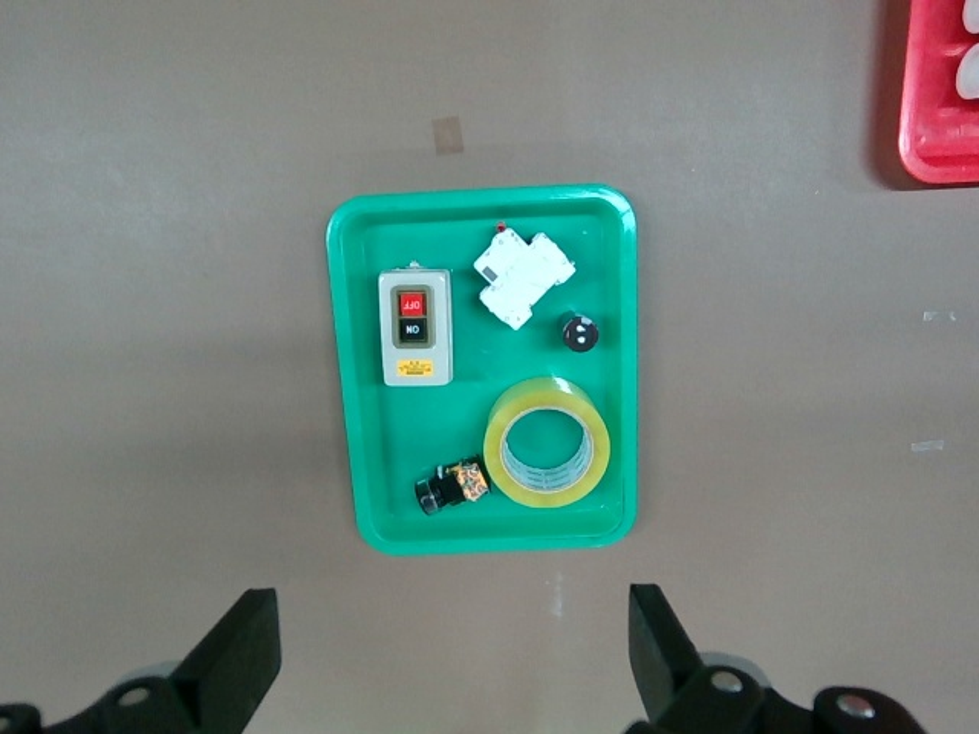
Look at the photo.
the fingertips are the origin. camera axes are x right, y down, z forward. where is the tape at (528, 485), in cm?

4.1, 3.9, 37.1

